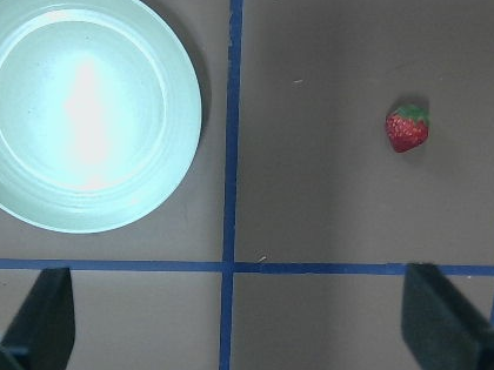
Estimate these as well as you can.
> To move the small red strawberry at column 406, row 127 farther from the frame's centre, would a right or left pan of the camera help?
left
> From the camera's view, which side of the small red strawberry at column 406, row 127, right or left, is farther from the gripper?
right
